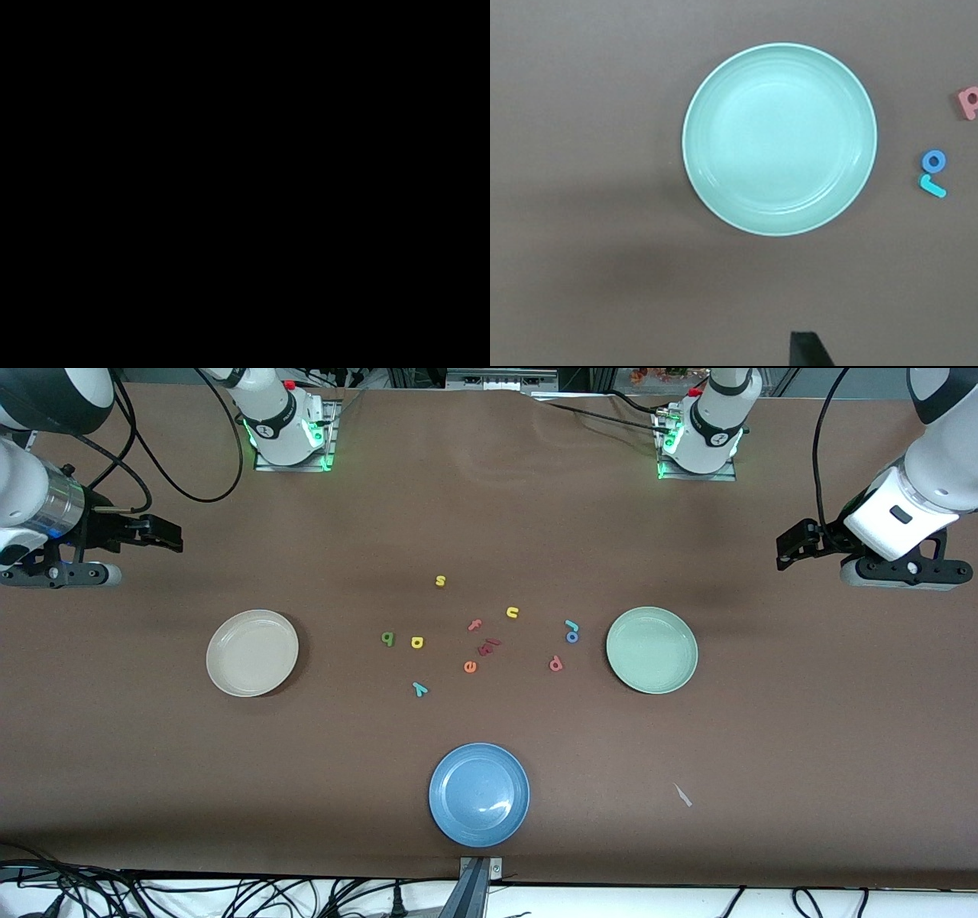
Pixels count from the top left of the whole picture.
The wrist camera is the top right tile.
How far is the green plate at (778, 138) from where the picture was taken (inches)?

Seen from the camera, the green plate at (778, 138) lies at a depth of 22 in.

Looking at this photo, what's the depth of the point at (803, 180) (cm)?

Measured from the camera, the point at (803, 180) is 56 cm away.

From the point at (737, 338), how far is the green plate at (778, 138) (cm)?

The Euclidean distance from the point at (737, 338) to the green plate at (778, 138) measures 23 cm.

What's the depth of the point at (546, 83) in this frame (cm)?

The range from the camera to the point at (546, 83) is 51 cm.

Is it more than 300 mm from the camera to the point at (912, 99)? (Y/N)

Y

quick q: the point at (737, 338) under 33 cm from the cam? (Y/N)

N

